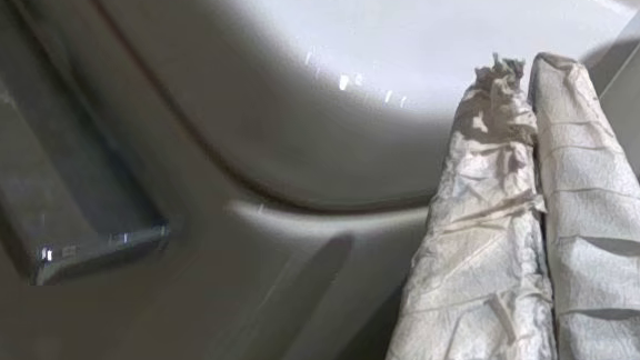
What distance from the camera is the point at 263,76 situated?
13.8 centimetres

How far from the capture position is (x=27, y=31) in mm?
181

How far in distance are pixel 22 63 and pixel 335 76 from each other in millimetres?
76

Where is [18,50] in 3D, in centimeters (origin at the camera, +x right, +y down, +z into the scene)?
(-6.6, -2.9, 17.4)

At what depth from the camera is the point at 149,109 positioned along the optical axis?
0.531 feet

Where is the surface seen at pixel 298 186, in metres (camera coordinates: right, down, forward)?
(-0.004, 0.001, 0.146)

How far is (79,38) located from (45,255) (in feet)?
0.200

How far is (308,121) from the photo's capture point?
5.44 inches

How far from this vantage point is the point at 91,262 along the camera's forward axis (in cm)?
14.5

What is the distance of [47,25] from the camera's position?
0.614 feet

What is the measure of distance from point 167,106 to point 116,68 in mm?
18

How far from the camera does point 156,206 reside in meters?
0.160

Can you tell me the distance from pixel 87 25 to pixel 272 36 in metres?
0.057

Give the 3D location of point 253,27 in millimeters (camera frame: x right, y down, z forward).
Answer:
(-12, -29, 140)

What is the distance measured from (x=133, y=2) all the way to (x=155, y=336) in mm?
75

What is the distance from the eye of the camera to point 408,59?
0.153 m

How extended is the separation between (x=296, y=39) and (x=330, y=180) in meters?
0.028

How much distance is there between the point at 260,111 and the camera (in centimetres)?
14.1
